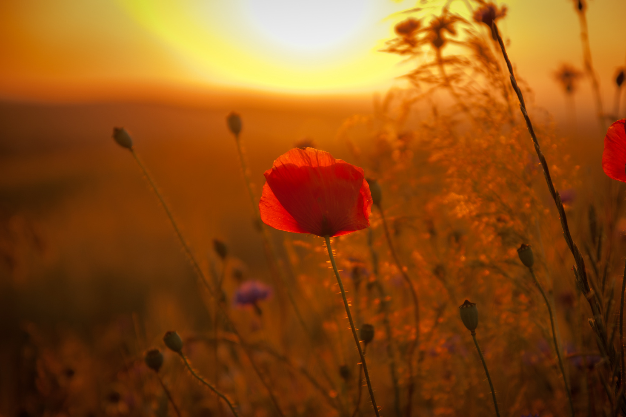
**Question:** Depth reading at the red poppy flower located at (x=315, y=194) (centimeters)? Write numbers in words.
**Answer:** twenty-three centimetres

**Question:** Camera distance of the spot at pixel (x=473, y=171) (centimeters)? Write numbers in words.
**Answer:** thirty-two centimetres

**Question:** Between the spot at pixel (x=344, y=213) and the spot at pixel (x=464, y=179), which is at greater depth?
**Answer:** the spot at pixel (x=464, y=179)

